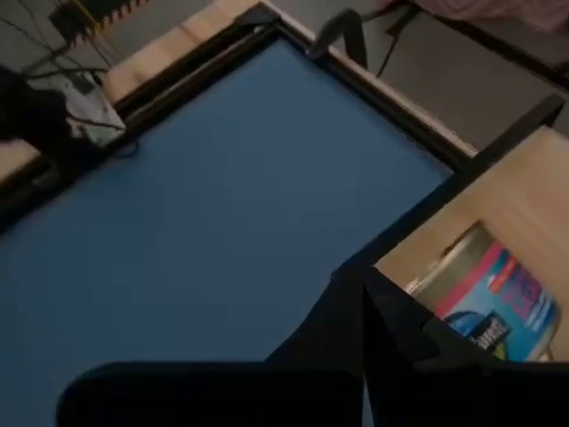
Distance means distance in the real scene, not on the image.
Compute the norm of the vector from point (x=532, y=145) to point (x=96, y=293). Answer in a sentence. As the crow flies, point (x=532, y=145) to point (x=96, y=293) is 50.0 cm.
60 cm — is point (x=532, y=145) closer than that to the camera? yep
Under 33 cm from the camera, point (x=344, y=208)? nope
